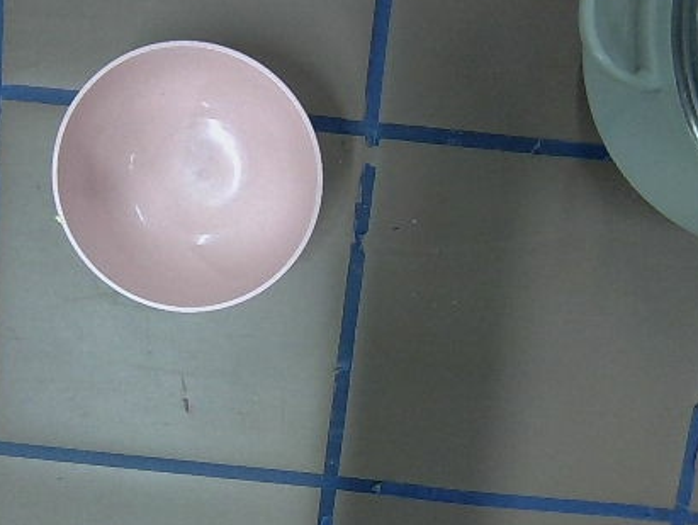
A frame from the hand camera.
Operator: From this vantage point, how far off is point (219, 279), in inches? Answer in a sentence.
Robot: Measured from the camera, point (219, 279) is 18.7in away.
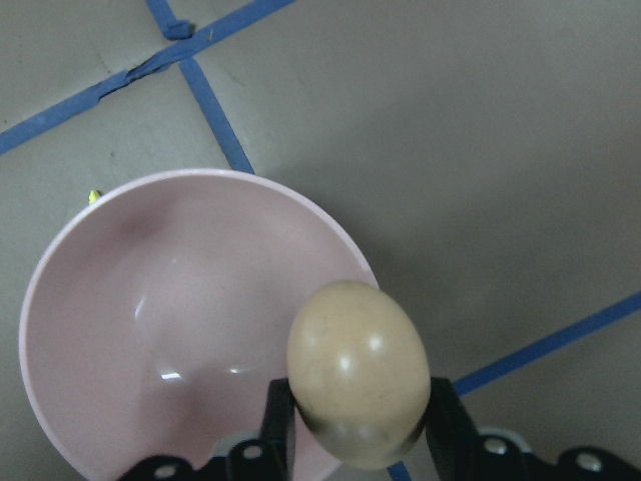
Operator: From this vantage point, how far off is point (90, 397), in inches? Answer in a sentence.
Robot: Measured from the camera, point (90, 397) is 8.5in away.
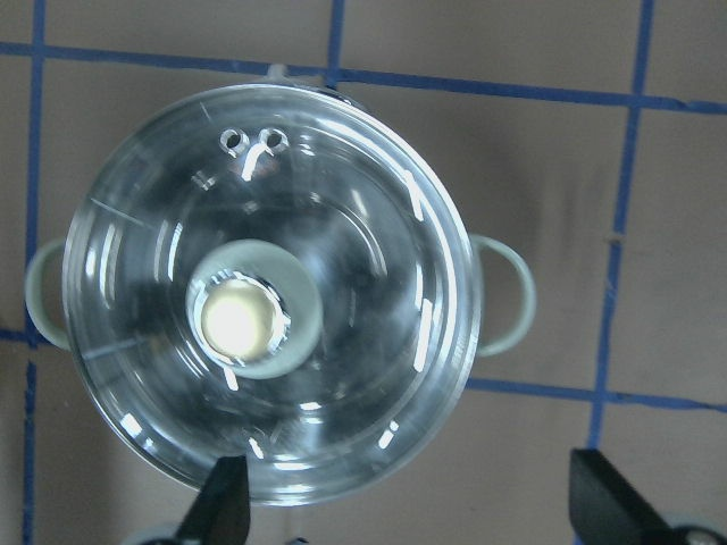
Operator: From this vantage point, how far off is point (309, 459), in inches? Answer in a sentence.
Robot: Measured from the camera, point (309, 459) is 13.0in away.
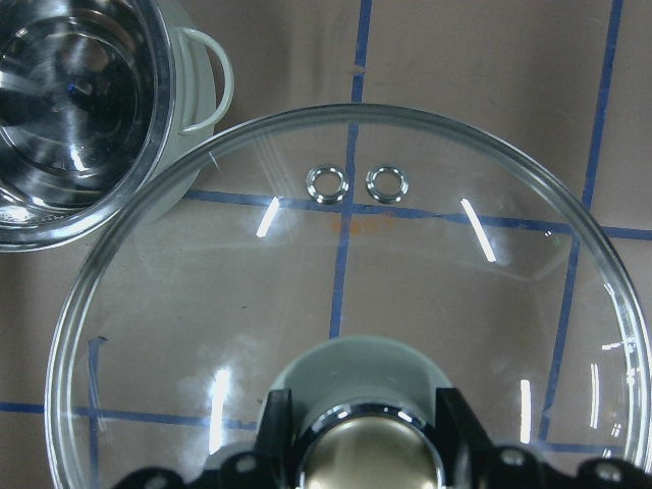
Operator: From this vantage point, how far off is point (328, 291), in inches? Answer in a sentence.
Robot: Measured from the camera, point (328, 291) is 18.7in away.
